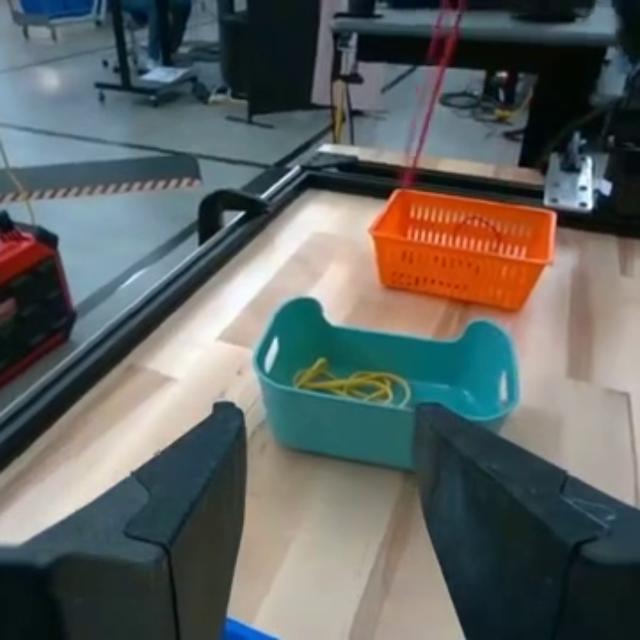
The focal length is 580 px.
**Question:** Which 3D move takes the orange basket located at [484, 232] to the smooth teal basket located at [461, 374], stated as camera left/right, up/down and forward/back distances? Answer in inches.
**Answer:** 3.0 inches left, 4.9 inches down, 6.8 inches back

**Question:** Is the orange basket located at [484, 232] narrow enough to fit between fingers with a 2.9 inches opening? Answer yes or no.
**Answer:** No

